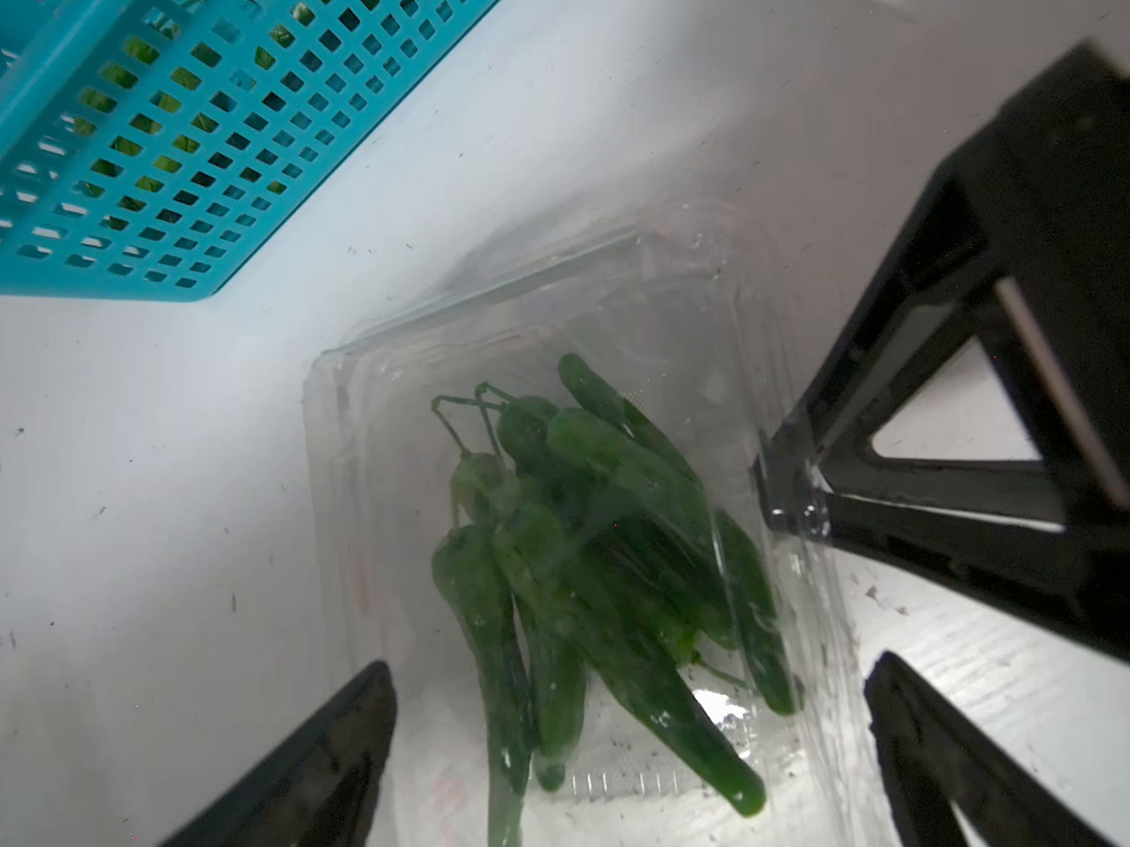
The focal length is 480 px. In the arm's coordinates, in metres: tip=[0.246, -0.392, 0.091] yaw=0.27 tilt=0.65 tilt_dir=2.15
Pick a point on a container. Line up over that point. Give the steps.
Container: pixel (150, 125)
Where the gripper would land: (670, 599)
Error right in the image ~ -0.172 m
Error up in the image ~ 0.157 m
Image right, in the arm's axes = (cos(yaw), sin(yaw)) = (cos(0.27), sin(0.27)) = (0.964, 0.267)
Image up, in the arm's axes = (-sin(yaw), cos(yaw)) = (-0.267, 0.964)
Move = error right * image right + error up * image up = -0.172 * (0.964, 0.267) + 0.157 * (-0.267, 0.964) = (-0.208, 0.105) m
Goal = tip + move = (0.246, -0.392) + (-0.208, 0.105) = (0.038, -0.287) m
Length of the move = sqrt((-0.208)**2 + 0.105**2) = 0.233 m
Already lined up (within 0.02 m)? 0.233 >= 0.02, so no
